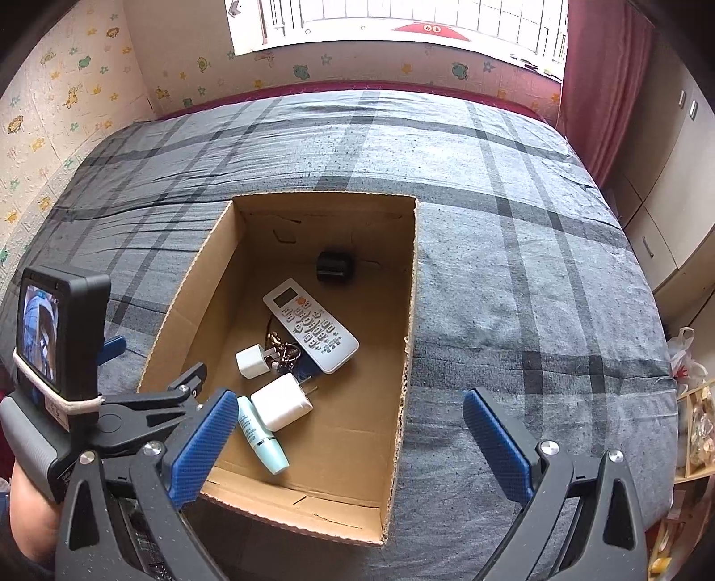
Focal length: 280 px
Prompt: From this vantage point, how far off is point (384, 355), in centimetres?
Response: 30 centimetres.

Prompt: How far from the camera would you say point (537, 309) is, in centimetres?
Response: 31 centimetres.

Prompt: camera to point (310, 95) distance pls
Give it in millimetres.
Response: 686 millimetres.

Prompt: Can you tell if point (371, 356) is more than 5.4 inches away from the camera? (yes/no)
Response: Yes.

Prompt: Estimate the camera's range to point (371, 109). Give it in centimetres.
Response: 61 centimetres.

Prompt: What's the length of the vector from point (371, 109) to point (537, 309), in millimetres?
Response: 652 millimetres.

